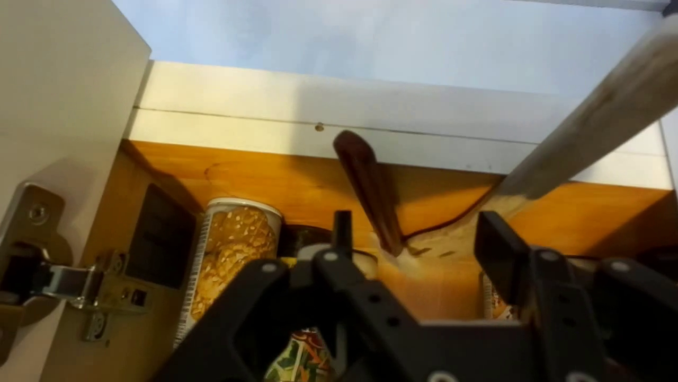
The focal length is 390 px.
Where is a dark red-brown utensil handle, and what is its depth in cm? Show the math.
Position in the image: (371, 197)
Opposite edges: (358, 199), (387, 185)
Span in the image = sqrt((387 - 358)**2 + (199 - 185)**2) = 32 px
True span ~ 1.7 cm
Distance from the camera = focal length * true span / span in the image = 390 * 1.7 / 32 = 20.7 cm
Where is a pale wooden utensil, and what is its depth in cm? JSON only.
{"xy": [578, 128], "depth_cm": 14.1}
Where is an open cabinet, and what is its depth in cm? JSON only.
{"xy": [239, 165], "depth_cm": 20.5}
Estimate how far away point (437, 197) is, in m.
0.221
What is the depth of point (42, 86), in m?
0.139
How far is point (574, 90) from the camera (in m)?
0.543
